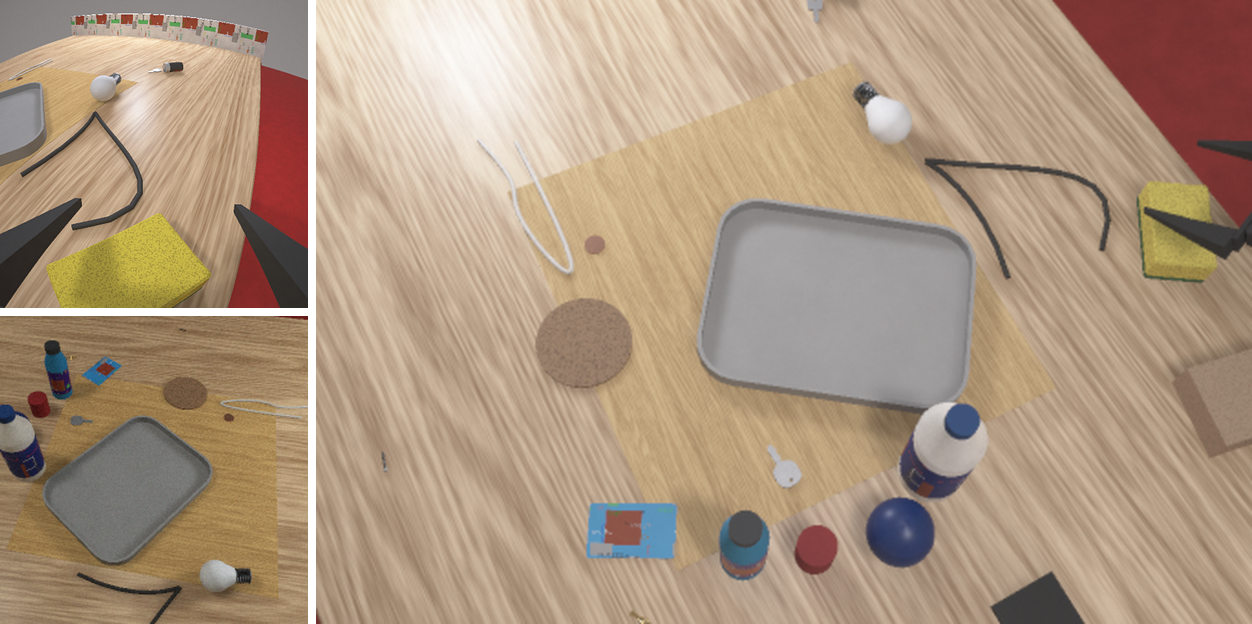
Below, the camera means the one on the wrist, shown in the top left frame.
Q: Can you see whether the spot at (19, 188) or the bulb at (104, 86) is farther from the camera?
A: The bulb at (104, 86).
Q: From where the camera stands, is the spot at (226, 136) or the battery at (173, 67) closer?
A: The spot at (226, 136).
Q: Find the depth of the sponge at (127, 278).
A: 13.1 cm.
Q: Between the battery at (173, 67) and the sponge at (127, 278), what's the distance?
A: 50.8 cm.
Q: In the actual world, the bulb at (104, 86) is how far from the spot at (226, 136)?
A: 23.1 cm.
